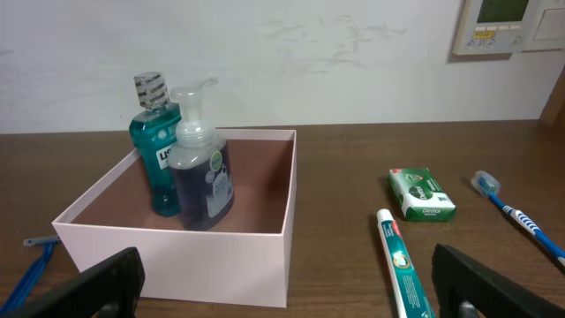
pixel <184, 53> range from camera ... 55.9 centimeters.
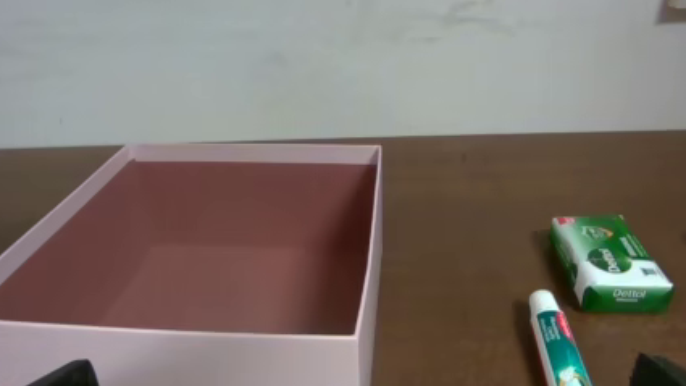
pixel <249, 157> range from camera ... 38.8 centimeters.
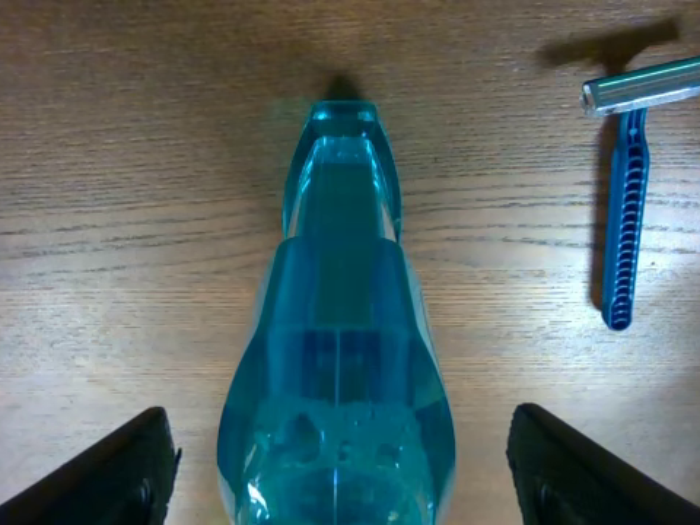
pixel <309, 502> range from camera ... 6.2 centimeters.
